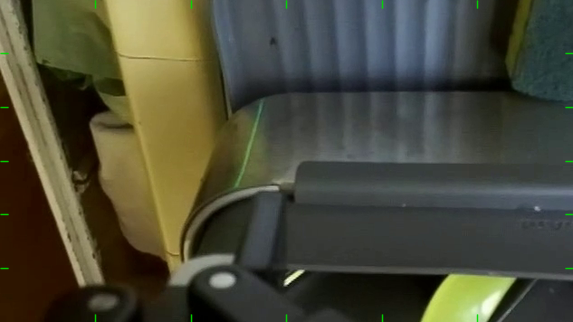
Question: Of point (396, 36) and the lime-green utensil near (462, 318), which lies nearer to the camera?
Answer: The lime-green utensil near (462, 318)

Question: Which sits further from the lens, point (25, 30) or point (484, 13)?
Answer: Point (25, 30)

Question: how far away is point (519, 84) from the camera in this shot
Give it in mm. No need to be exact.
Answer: 269 millimeters

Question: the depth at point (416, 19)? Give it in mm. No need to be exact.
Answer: 272 millimeters

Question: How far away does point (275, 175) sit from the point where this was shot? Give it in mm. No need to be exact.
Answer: 248 millimeters

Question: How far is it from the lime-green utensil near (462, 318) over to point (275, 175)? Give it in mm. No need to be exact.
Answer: 85 millimeters

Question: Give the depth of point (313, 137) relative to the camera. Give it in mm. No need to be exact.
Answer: 263 millimeters

